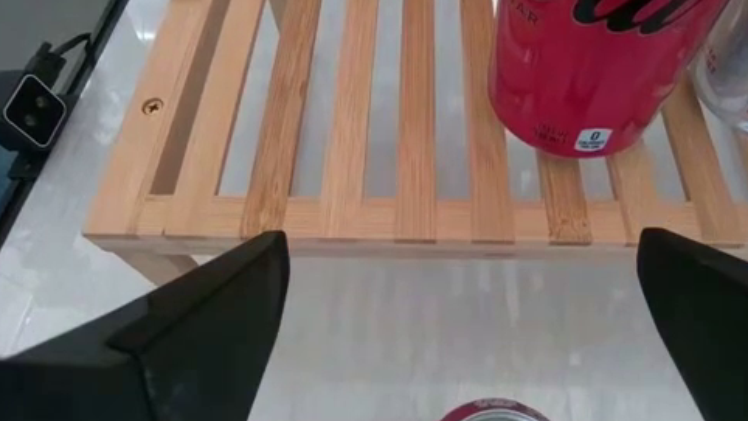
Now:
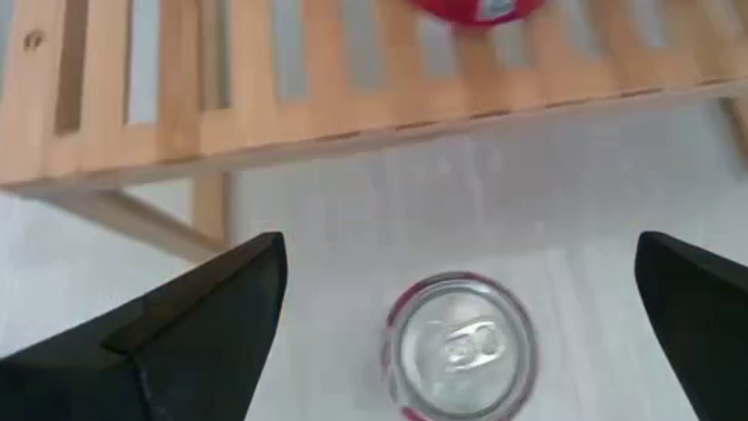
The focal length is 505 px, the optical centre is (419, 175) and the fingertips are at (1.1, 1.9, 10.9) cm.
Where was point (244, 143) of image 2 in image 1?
[324, 233]
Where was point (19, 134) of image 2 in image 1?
[118, 189]
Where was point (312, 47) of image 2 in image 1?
[403, 152]
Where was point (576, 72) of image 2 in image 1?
[660, 217]
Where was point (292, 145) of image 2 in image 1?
[369, 242]
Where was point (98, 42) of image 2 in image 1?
[207, 118]
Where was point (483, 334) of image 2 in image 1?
out of view
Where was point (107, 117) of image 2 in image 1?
[200, 187]
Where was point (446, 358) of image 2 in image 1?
out of view
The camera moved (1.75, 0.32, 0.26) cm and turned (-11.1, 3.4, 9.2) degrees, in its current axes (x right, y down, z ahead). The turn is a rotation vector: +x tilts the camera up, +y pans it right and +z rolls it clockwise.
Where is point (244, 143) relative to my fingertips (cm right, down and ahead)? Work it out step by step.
Same point in image 1: (324, 233)
Lens distortion: small
With the camera's turn undone = (324, 233) rotated by (11.1, -3.4, -9.2) degrees = (296, 152)
Shift in x = 296 − 244 = 52 px
Pixels from centre = 296 − 419 = -123 px
Depth = (focal length × move right − pixels from centre × move ahead) / shift = (505 × 1.75 − (-123) × 0.26) / 52 = (883.75 − (-31.98)) / 52 = 915.73 / 52 = 17.6 cm
Right of the camera = (x − centre x) × depth / focal length = (244 − 419) × 17.6 / 505 = -6.1 cm
Down from the camera = (y − centre y) × depth / focal length = (143 − 175) × 17.6 / 505 = -1.1 cm
Offset = (right, down, depth) − fingertips = (-6.1, -1.1, 17.6) − (1.1, 1.9, 10.9) = (-7.2, -3.0, 6.7) cm
Between the fingers? no
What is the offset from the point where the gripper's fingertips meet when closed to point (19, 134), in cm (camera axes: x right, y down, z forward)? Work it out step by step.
Same point in image 1: (118, 189)
Lens distortion: small
With the camera's turn undone = (118, 189) rotated by (11.1, -3.4, -9.2) degrees = (73, 142)
Shift in x = 73 − 19 = 54 px
Pixels from centre = 73 − 419 = -346 px
Depth = (focal length × move right − pixels from centre × move ahead) / shift = (505 × 1.75 − (-346) × 0.26) / 54 = (883.75 − (-89.96)) / 54 = 973.71 / 54 = 18.0 cm
Right of the camera = (x − centre x) × depth / focal length = (19 − 419) × 18.0 / 505 = -14.3 cm
Down from the camera = (y − centre y) × depth / focal length = (134 − 175) × 18.0 / 505 = -1.5 cm
Offset = (right, down, depth) − fingertips = (-14.3, -1.5, 18.0) − (1.1, 1.9, 10.9) = (-15.4, -3.4, 7.1) cm
Between the fingers? no
